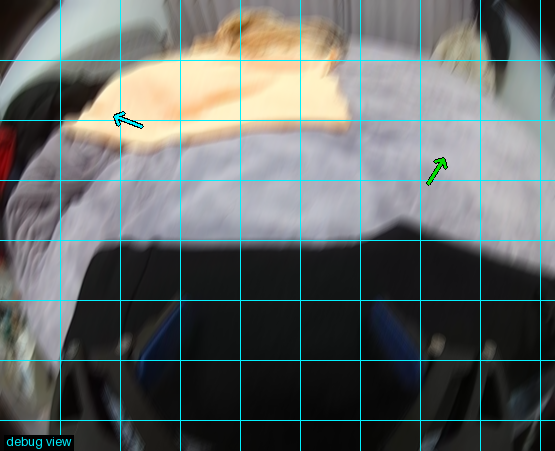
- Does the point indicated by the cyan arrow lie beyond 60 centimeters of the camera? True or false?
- false
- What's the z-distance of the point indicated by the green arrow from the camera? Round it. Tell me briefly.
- 23 centimeters.
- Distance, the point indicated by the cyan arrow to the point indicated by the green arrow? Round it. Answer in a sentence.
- The distance is about 60 centimeters.
